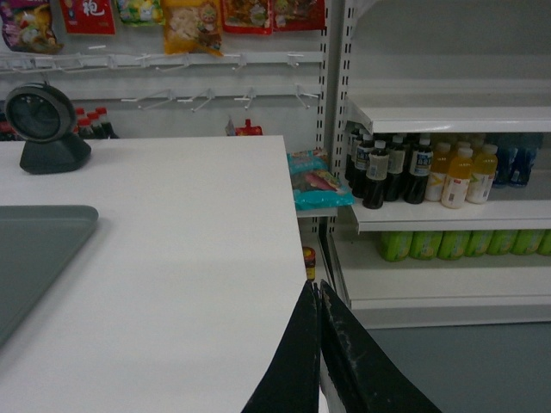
Which lies at a shorter distance from the camera: the checkout at pixel 190,259 or the spot at 116,46? Use a full sentence. Answer: Of the checkout at pixel 190,259 and the spot at 116,46, the camera is closer to the checkout at pixel 190,259.
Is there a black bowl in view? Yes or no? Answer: No.
how far between the spot at 263,286 and the spot at 190,59
(Unit: cm) Use a full sentence. Answer: The spot at 263,286 and the spot at 190,59 are 95.1 centimeters apart.
Please report the distance between the lens and the spot at 306,104. (Unit: cm) Use a full sentence. Answer: Judging by eye, the spot at 306,104 is 118.7 centimeters from the camera.
